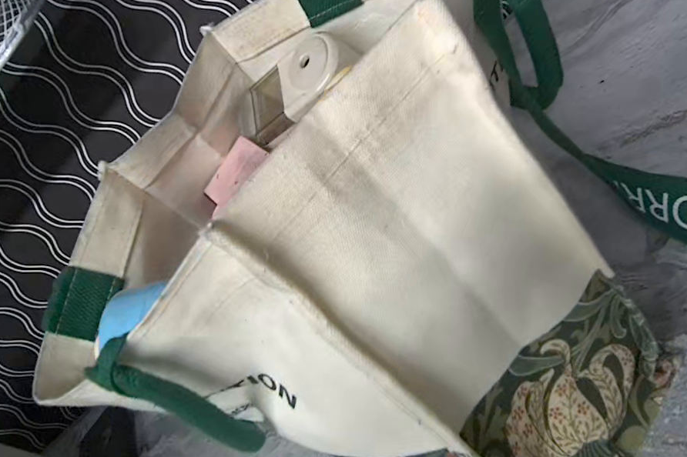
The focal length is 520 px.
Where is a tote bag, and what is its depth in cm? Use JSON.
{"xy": [395, 312], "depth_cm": 21.8}
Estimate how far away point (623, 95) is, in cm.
38.4
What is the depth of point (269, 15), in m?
0.345
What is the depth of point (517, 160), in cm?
22.0
